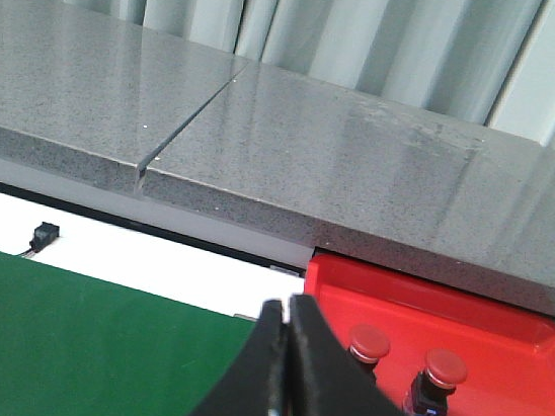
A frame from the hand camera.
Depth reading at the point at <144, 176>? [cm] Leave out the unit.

58.3

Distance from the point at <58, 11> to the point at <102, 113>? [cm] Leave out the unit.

52.9

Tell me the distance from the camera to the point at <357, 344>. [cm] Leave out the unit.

44.5

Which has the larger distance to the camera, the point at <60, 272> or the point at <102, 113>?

point at <102, 113>

